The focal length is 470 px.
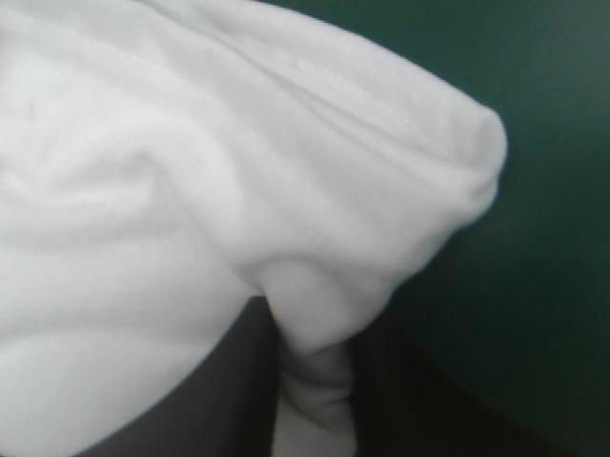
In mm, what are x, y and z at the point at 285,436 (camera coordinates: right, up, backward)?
(-4, -56, -115)

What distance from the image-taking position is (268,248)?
11.7 cm

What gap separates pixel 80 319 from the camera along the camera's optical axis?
0.134m

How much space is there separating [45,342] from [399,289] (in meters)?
0.100

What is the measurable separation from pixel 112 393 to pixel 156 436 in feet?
0.234

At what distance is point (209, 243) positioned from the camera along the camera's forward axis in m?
0.127

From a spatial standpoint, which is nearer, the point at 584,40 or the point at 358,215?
the point at 584,40

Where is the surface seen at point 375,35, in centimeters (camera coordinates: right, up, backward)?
(1.7, 4.0, -11.1)

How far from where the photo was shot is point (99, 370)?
0.128 m

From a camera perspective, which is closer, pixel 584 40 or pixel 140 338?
pixel 584 40

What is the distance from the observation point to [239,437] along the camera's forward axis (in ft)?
0.226

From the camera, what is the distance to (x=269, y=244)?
11.7 cm

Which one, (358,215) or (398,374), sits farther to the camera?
(358,215)

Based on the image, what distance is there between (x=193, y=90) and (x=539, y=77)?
0.290 ft

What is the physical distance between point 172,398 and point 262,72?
0.084 metres

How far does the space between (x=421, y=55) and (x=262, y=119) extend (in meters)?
0.043

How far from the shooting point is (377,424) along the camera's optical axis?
0.087 meters

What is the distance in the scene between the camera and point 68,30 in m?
0.148

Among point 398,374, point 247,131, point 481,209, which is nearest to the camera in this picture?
point 398,374

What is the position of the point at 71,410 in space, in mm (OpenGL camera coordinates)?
(-62, -54, -126)

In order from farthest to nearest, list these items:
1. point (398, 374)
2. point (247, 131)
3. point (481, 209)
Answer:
point (247, 131), point (481, 209), point (398, 374)

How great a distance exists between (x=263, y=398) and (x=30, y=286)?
0.282ft

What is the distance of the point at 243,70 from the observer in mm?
128
